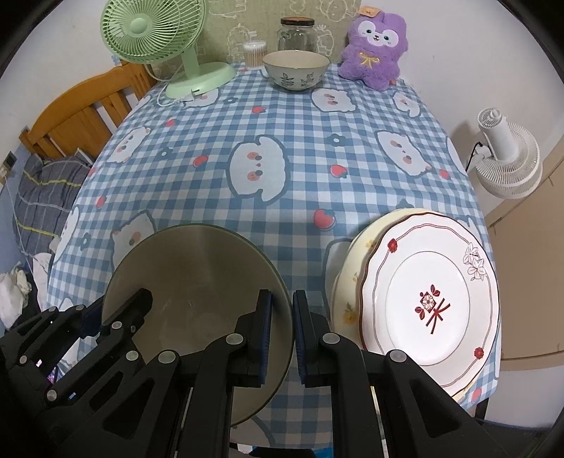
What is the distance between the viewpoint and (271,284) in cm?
12.1

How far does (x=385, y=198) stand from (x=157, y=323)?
0.272 m

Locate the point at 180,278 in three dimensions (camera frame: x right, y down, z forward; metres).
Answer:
(-0.076, 0.028, 0.152)

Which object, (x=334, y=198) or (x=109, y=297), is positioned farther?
(x=334, y=198)

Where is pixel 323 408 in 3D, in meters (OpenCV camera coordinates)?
(0.040, 0.156, 0.157)

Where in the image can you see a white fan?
(507, 162)

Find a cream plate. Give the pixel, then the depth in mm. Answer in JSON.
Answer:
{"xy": [347, 292], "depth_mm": 160}

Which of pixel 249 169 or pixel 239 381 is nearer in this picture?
pixel 239 381

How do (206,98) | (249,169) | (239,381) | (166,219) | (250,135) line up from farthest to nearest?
(206,98) > (250,135) > (249,169) > (166,219) > (239,381)

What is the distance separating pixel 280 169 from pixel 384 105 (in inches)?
11.33

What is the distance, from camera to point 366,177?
10.13 inches

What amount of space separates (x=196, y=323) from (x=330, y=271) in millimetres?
133

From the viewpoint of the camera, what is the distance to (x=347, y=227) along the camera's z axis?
0.748ft

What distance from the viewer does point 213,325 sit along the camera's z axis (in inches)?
6.16

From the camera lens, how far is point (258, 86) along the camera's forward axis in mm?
357

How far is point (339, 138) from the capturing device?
11.29 inches

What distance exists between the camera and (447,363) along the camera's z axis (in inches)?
5.40

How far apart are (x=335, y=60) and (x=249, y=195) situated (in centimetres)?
48.0

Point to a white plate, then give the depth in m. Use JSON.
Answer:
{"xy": [430, 299], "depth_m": 0.169}

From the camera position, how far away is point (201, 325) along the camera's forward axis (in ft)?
0.511
